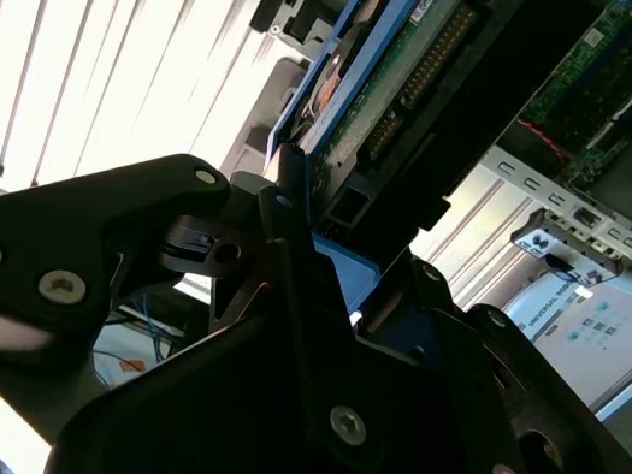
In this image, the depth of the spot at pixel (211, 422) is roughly 0.07m.
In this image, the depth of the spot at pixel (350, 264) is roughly 0.13m.
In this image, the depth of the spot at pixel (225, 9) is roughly 0.43m.
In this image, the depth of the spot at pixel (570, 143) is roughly 0.41m.
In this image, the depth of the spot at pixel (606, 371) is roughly 0.61m.
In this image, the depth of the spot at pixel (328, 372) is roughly 0.07m.
